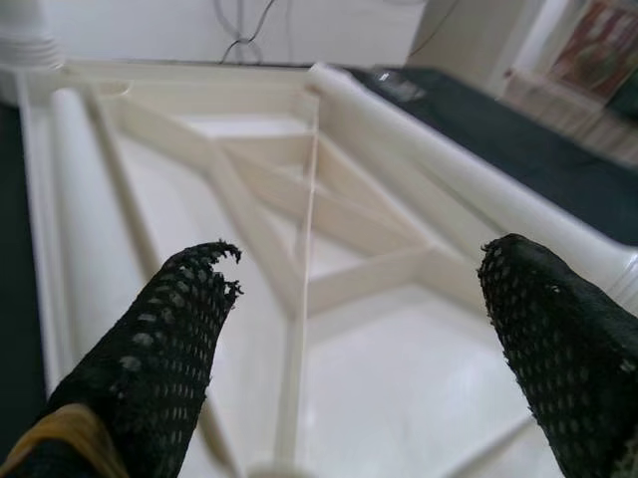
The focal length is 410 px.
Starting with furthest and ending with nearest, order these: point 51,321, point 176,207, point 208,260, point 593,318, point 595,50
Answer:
1. point 595,50
2. point 176,207
3. point 51,321
4. point 208,260
5. point 593,318

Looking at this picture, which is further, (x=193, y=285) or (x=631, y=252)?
(x=631, y=252)

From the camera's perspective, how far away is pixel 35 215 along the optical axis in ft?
0.85

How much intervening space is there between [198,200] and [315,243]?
0.10 metres

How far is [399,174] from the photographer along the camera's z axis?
38.0 centimetres

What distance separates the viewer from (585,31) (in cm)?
86.5

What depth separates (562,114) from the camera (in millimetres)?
890

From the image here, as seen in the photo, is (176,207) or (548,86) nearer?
(176,207)

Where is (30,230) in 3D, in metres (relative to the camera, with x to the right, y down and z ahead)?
(-0.183, -0.003, 0.257)

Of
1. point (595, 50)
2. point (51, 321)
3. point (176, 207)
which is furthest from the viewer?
point (595, 50)

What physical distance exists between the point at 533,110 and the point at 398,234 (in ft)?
2.74

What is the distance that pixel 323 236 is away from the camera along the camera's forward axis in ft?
1.00

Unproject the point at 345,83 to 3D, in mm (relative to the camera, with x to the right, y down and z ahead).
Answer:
(31, -165, 434)

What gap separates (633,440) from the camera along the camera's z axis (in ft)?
0.18

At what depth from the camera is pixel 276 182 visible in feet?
1.01

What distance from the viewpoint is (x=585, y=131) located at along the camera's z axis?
0.86 meters

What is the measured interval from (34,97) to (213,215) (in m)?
0.20

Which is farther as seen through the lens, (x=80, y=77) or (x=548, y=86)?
(x=548, y=86)

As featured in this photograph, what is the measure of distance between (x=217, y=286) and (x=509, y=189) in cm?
27.6

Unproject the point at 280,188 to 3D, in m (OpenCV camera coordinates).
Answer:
(-0.027, -0.036, 0.308)

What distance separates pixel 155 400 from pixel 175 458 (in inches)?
0.51

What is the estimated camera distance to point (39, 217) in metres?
0.26

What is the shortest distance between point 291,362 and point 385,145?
0.25 m
